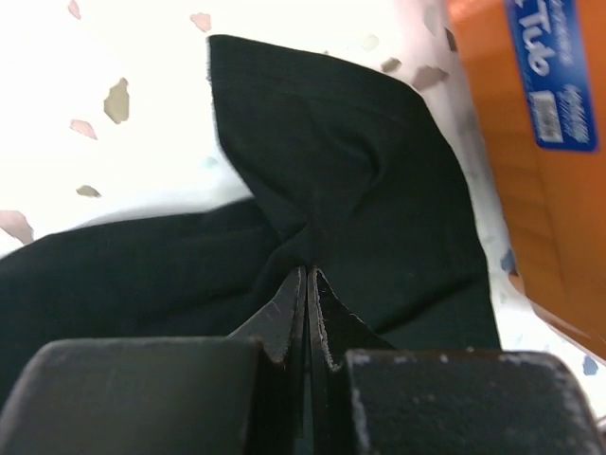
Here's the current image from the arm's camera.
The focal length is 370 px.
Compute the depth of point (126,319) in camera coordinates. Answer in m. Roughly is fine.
approx. 0.18m
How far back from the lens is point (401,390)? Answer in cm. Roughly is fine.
approx. 3cm
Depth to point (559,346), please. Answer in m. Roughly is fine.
approx. 0.26m
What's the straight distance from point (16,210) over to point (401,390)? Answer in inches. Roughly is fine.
approx. 8in
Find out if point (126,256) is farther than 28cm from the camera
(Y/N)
N
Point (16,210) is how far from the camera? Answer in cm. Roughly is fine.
approx. 17cm
